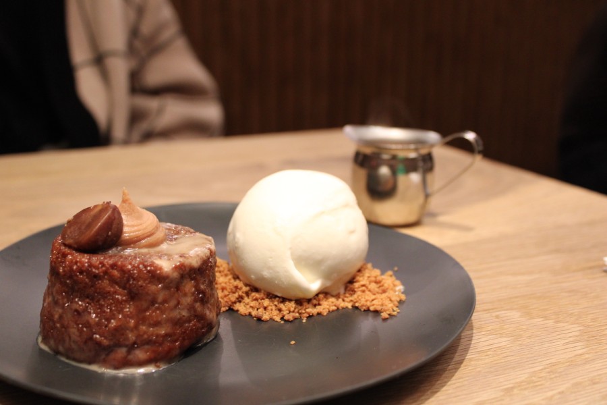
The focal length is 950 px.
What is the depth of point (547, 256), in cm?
47.5
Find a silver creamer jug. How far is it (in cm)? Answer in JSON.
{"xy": [398, 171], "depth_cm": 51.3}
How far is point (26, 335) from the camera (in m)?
0.366
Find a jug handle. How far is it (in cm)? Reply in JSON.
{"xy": [472, 161], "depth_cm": 54.3}
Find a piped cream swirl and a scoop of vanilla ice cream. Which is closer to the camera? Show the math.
Piped cream swirl: pixel (139, 225), depth ≈ 37.0 cm
Scoop of vanilla ice cream: pixel (297, 235), depth ≈ 40.9 cm
Comparison: 37.0 < 40.9
Closer to the camera: piped cream swirl
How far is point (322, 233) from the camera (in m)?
0.413
